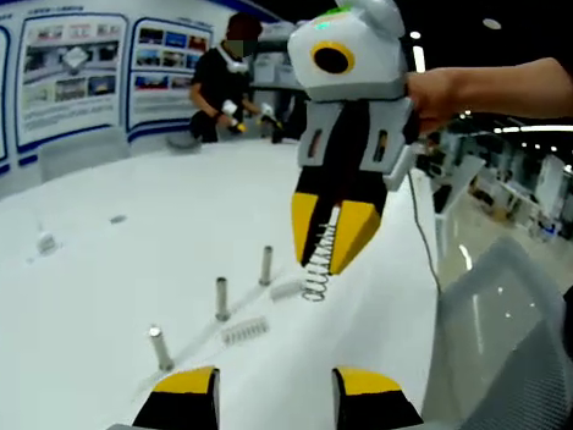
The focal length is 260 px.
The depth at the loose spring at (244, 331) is two hundred fifty-nine millimetres.
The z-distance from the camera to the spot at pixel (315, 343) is two hundred sixty millimetres.
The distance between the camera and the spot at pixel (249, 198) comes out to six hundred forty-two millimetres.
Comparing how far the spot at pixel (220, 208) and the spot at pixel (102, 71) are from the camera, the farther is the spot at pixel (102, 71).
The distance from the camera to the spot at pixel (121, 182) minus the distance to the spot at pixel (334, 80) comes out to five hundred seven millimetres.
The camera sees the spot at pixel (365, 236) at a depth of one hundred fifty-one millimetres.
